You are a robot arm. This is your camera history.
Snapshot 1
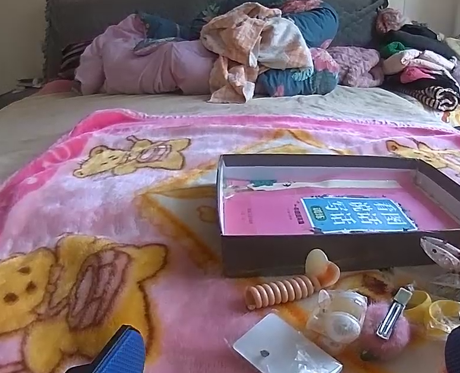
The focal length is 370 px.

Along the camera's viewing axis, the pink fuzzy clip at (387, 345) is 20.2cm out.
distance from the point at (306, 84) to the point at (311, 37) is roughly 26.2cm
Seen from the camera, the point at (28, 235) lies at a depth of 38.3cm.
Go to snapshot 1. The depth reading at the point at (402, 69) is 163.5cm.
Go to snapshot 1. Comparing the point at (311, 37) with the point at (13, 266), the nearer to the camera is the point at (13, 266).
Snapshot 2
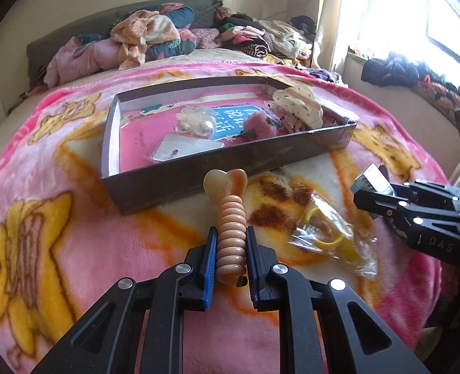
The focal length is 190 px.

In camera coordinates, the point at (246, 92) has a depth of 34.5cm.
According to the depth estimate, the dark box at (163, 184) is 13.0cm from the camera.
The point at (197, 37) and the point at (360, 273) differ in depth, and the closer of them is the point at (360, 273).
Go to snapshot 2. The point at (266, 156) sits 16.3cm from the camera.
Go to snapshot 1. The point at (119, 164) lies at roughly 60.2cm from the camera.
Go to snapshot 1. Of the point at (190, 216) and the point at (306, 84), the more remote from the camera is the point at (306, 84).
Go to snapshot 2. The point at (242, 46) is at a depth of 127.3cm.
